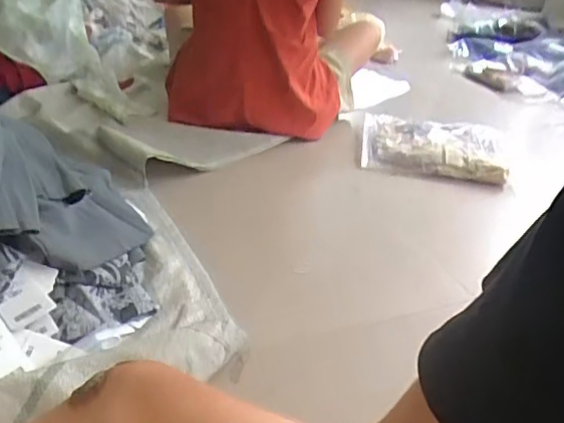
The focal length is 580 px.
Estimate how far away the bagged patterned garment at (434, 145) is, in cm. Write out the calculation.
Edge pixels: (361, 140), (508, 157)
Physical span: about 40.5 cm
Span in pixels = sqrt((508 - 361)^2 + (157 - 140)^2) = 148 px
Distance = focal length * physical span / span in pixels = 580 * 40.5 / 148 = 158.7 cm
